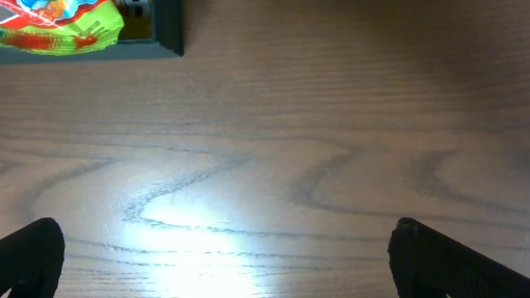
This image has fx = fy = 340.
the soft white glare at (197, 222) left/right of gripper:
left
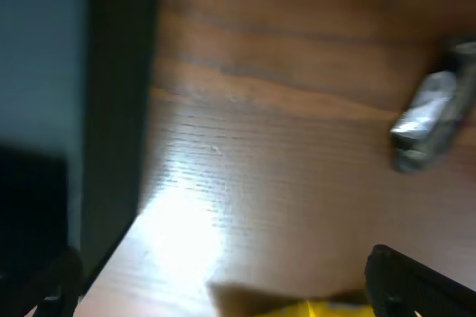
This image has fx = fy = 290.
the dark container at (14, 81) left/right of gripper:
left
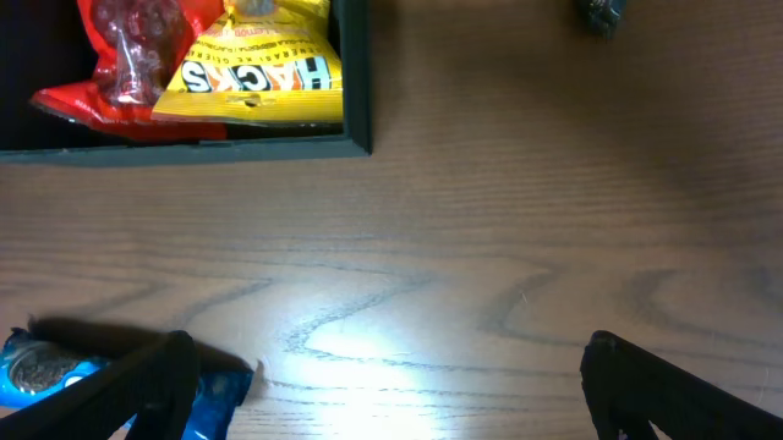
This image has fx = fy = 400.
the Oreo packet at (36, 366) left/right of gripper:
left
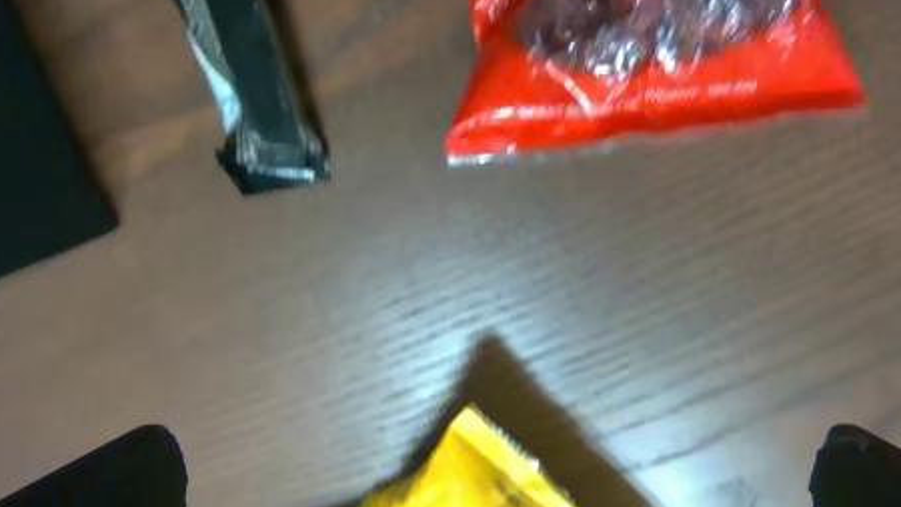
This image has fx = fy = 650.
the red packet left/right of gripper:
right
